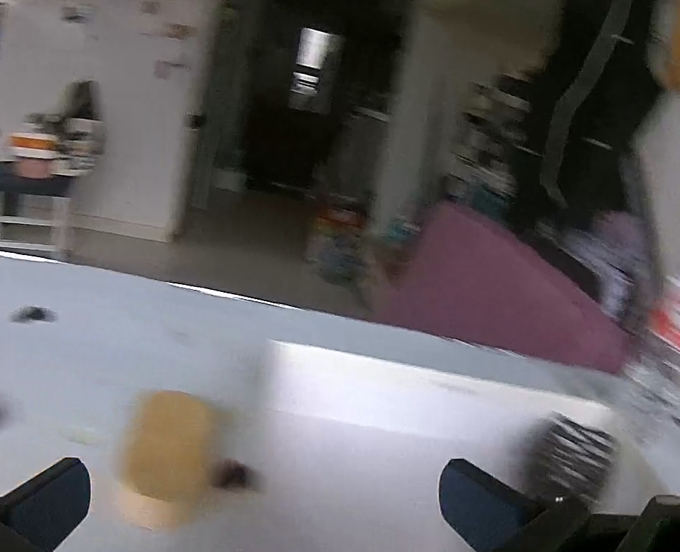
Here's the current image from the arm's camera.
For this image, is the camera closer to the spot at (x=401, y=249) or not, when compared with the beige case located at (x=167, y=454)? True or false?
false

which is deeper the spot at (x=347, y=472) or the spot at (x=398, y=149)
Between the spot at (x=347, y=472) and the spot at (x=398, y=149), the one lying at greater depth is the spot at (x=398, y=149).

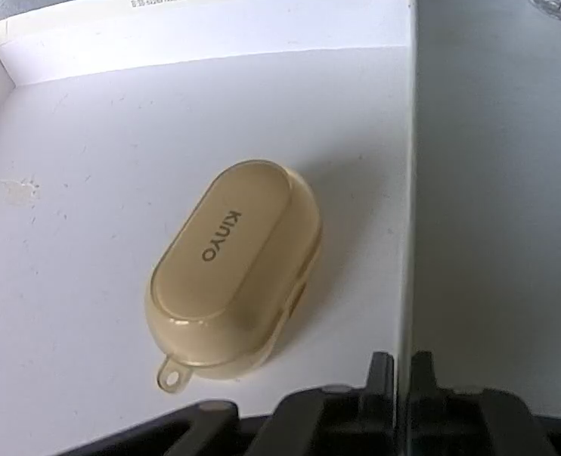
For this image, is the camera closer to the spot at (x=472, y=348) or not, when compared with the spot at (x=57, y=165)? True or false?
true

which is deeper the spot at (x=482, y=102) or the beige KINYO case located at (x=235, y=265)
Between the spot at (x=482, y=102) and the beige KINYO case located at (x=235, y=265), the one lying at greater depth is the spot at (x=482, y=102).

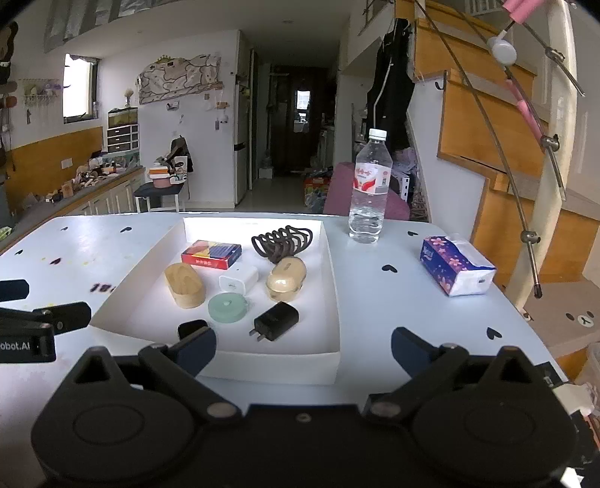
For this image, is the camera closer to the tissue pack located at (x=456, y=265) or not, when compared with the spot at (x=141, y=237)? True or false?
true

which is deeper the spot at (x=175, y=79) or the pale green disc located at (x=228, y=308)
Between the spot at (x=175, y=79) and the pale green disc located at (x=228, y=308), the one lying at greater depth is the spot at (x=175, y=79).

